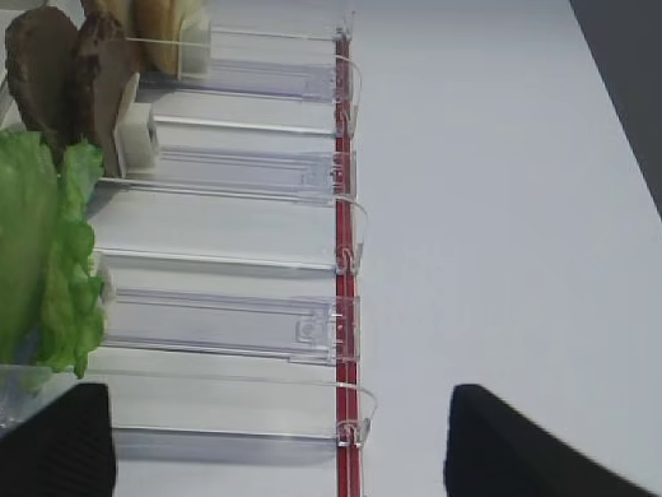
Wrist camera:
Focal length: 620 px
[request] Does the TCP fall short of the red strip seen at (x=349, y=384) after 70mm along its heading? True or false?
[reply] True
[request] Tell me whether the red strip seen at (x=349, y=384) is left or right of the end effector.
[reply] Right
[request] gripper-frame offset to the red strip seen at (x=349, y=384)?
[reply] 34mm right; 92mm down; 167mm forward
